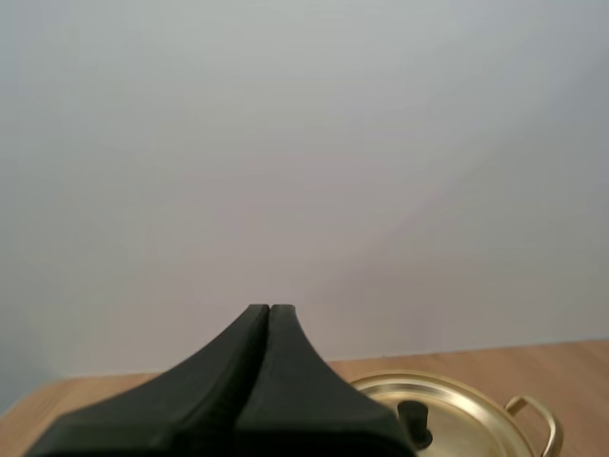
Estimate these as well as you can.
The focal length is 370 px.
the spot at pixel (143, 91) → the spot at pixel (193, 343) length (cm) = 33.3
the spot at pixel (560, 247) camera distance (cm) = 50.6
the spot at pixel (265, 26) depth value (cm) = 41.9
